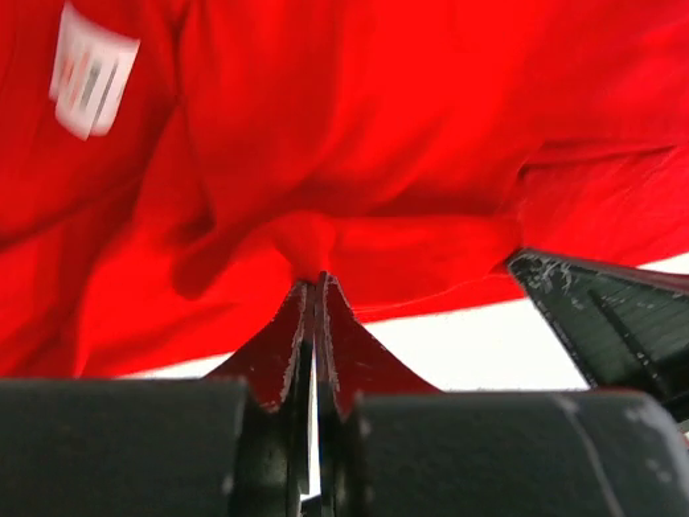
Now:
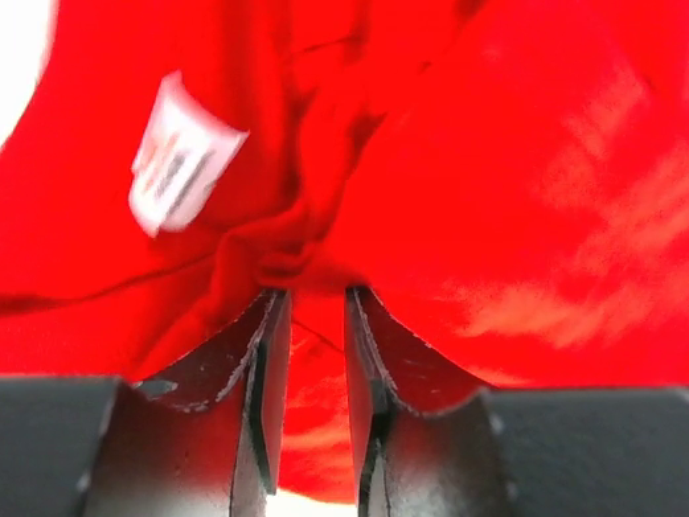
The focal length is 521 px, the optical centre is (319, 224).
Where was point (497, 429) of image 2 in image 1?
on the gripper
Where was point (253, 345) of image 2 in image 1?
on the gripper
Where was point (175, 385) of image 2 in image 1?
on the gripper
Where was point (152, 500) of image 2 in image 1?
on the gripper
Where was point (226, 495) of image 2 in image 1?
on the gripper
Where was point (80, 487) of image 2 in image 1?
on the gripper
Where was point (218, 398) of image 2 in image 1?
on the gripper
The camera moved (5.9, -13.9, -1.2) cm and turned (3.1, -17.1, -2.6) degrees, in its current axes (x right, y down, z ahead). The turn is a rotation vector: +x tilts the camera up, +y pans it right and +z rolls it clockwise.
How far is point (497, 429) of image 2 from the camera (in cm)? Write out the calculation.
In image 1: it moves with the camera, so can't triangulate
Depth by eye: about 3.8 cm
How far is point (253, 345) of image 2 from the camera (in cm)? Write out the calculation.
In image 1: it moves with the camera, so can't triangulate
Depth by eye: about 9.5 cm
